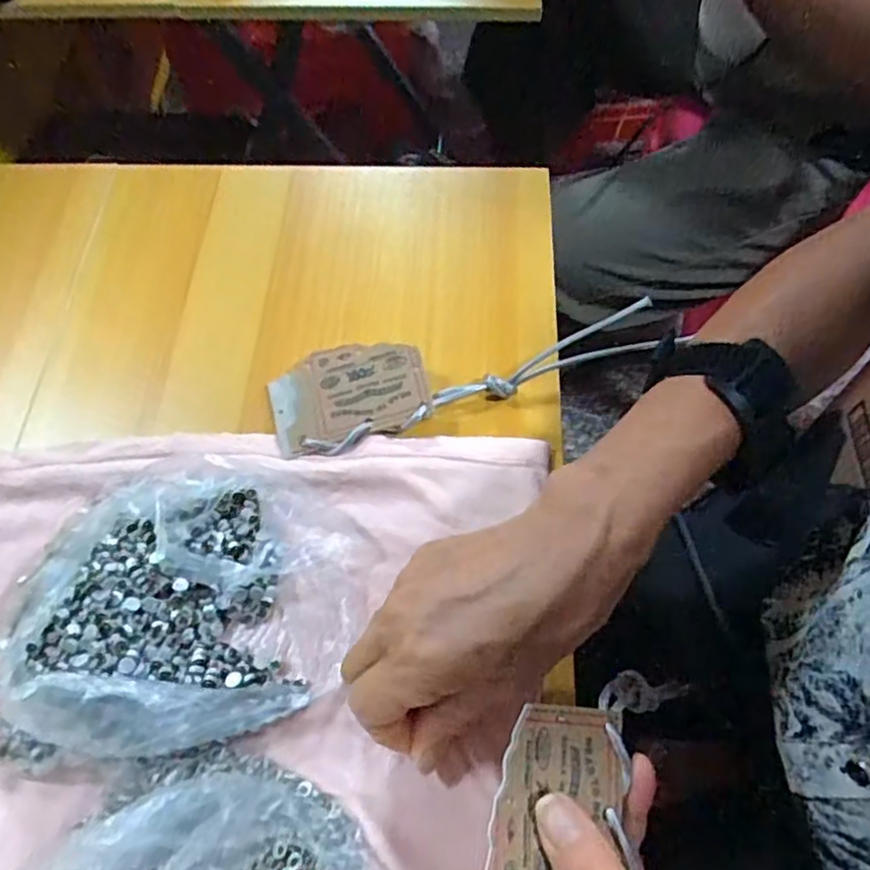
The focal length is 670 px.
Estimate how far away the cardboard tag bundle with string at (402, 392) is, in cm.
37.2
